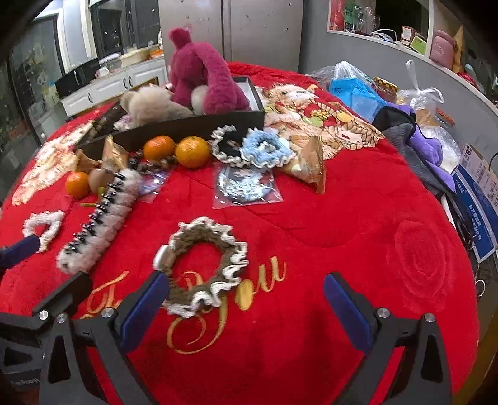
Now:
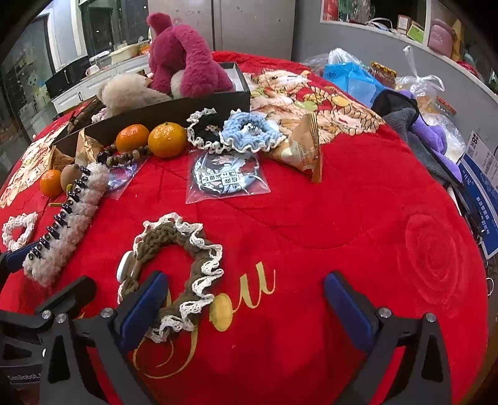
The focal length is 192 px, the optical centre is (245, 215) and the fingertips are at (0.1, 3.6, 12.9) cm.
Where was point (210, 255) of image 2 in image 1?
[236, 250]
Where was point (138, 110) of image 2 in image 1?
[163, 122]
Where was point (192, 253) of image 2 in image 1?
[222, 248]
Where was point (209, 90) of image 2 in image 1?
[229, 109]
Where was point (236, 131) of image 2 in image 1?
[254, 149]
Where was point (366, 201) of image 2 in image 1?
[362, 208]
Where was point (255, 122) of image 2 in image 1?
[269, 140]
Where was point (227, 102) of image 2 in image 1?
[244, 119]
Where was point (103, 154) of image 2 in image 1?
[136, 162]
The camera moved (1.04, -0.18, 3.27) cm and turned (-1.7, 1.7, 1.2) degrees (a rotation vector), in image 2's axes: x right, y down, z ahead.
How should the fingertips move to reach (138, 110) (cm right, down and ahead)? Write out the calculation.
Match in image 1: (163, 122)
Lens distortion: too large to triangulate
Depth ≈ 17.1 cm
Right of the camera ≈ -12.3 cm
Down from the camera ≈ -12.1 cm
Offset = (right, down, depth) − fingertips = (-12.3, -12.1, 17.1) − (0.1, 3.6, 12.9) = (-12.4, -15.7, 4.2) cm
Would the fingertips close on that exact spot? no
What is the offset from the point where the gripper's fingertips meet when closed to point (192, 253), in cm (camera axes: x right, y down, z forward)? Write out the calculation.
Match in image 1: (222, 248)
Lens distortion: too large to triangulate
Depth ≈ 11.0 cm
Right of the camera ≈ -3.2 cm
Down from the camera ≈ 2.3 cm
Offset = (right, down, depth) − fingertips = (-3.2, 2.3, 11.0) − (0.1, 3.6, 12.9) = (-3.3, -1.3, -1.9) cm
Would the fingertips close on that exact spot? maybe
